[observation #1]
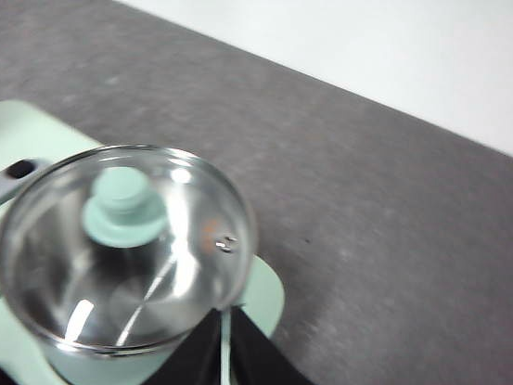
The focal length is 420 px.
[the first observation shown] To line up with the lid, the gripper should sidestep left.
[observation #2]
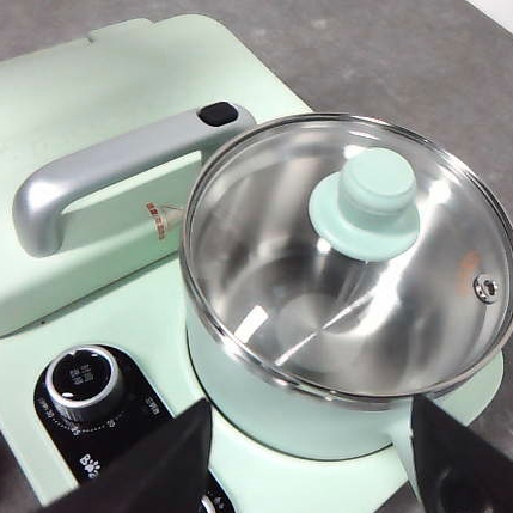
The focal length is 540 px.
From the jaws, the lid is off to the right as seen in the photo.
